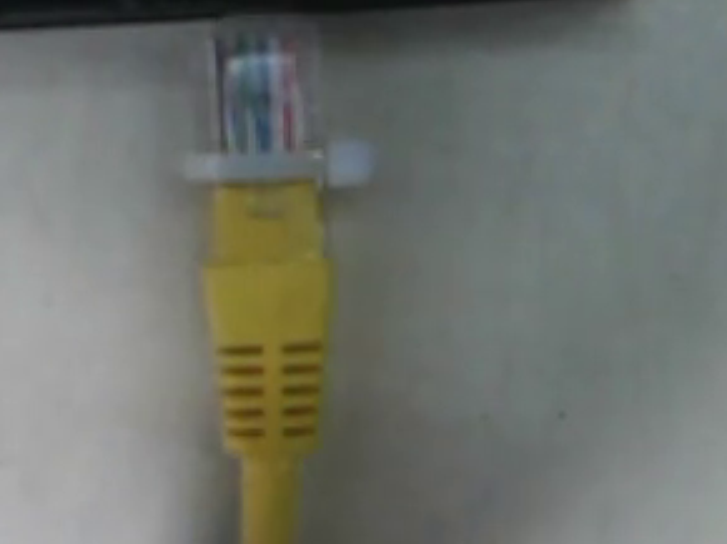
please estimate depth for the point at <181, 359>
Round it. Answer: 5 inches, roughly.
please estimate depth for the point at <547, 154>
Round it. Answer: 5 inches, roughly.
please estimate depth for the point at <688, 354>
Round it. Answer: 5 inches, roughly.
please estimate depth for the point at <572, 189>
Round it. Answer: 5 inches, roughly.
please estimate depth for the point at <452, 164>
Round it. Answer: 5 inches, roughly.
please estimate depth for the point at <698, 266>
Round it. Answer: 5 inches, roughly.
